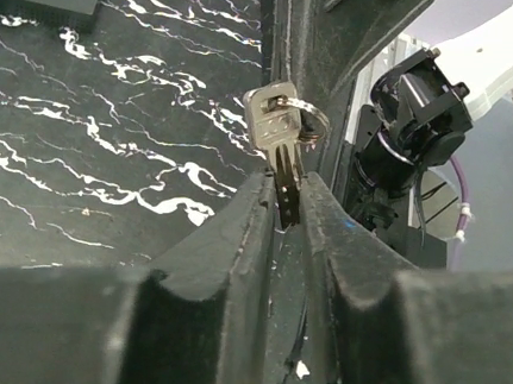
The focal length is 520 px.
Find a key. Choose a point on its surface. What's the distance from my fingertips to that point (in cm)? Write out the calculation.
Where the fingertips would meet: at (284, 179), depth: about 14.9 cm
Key: at (271, 121), depth: about 13.8 cm
Forward = object depth - fingertip depth = 13.8 - 14.9 = -1.1 cm
Right of the fingertips: about -0.3 cm
Down from the fingertips: about -1.7 cm
Straight-line distance = sqrt(forward^2 + right^2 + down^2) = sqrt((-1.1)^2 + (-0.3)^2 + (-1.7)^2) = 2.0 cm
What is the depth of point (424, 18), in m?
0.741
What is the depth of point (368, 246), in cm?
8.8
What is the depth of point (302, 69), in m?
0.144
